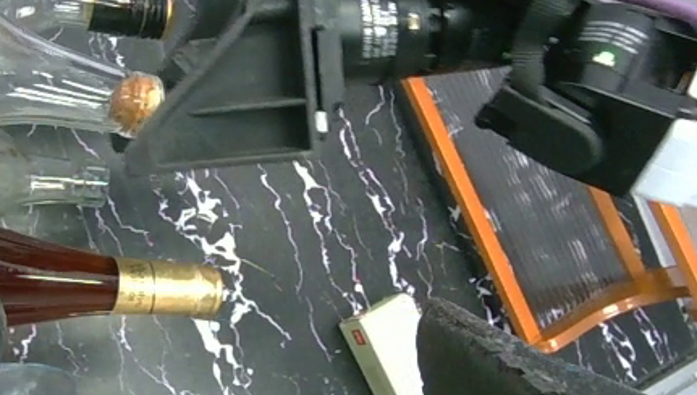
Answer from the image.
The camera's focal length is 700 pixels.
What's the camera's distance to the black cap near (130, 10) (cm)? 37.0
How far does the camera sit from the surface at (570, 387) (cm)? 9.6
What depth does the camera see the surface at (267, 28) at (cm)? 29.0
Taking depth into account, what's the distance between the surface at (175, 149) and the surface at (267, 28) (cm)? 6.3
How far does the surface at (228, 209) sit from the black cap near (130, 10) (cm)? 21.1
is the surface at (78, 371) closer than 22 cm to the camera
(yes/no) No
